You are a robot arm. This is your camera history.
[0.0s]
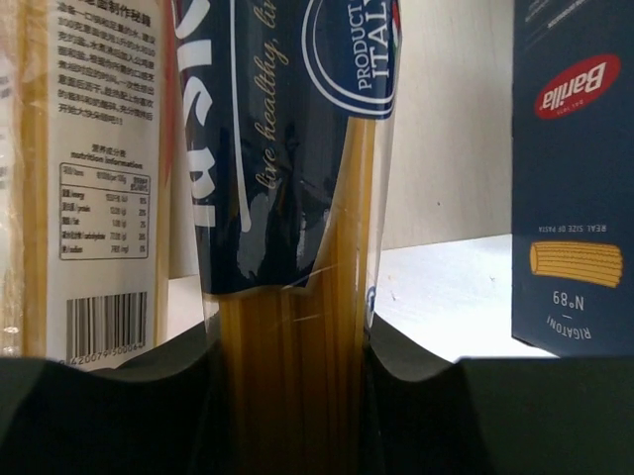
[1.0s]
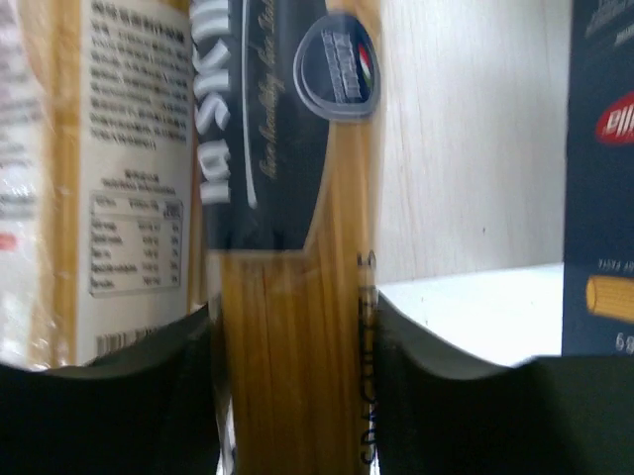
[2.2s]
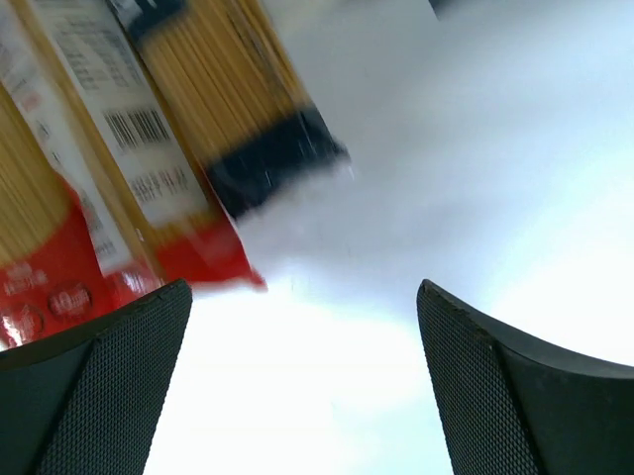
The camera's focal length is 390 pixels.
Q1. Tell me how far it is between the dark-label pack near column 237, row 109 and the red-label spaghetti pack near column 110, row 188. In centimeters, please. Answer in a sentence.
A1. The red-label spaghetti pack near column 110, row 188 lies at a distance from the dark-label pack near column 237, row 109 of about 7.1 centimeters.

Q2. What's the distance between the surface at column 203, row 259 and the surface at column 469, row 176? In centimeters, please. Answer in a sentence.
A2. Between the surface at column 203, row 259 and the surface at column 469, row 176, the distance is 19.4 centimeters.

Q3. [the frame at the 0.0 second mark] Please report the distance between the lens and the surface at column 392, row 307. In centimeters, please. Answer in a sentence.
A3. The surface at column 392, row 307 is at a depth of 24.2 centimeters.

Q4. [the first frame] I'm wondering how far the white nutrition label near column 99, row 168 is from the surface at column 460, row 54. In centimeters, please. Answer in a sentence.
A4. The actual distance between the surface at column 460, row 54 and the white nutrition label near column 99, row 168 is close to 16.4 centimeters.

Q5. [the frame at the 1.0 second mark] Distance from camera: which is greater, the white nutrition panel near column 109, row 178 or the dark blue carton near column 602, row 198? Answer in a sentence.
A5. Between the white nutrition panel near column 109, row 178 and the dark blue carton near column 602, row 198, the object deeper in the scene is the dark blue carton.

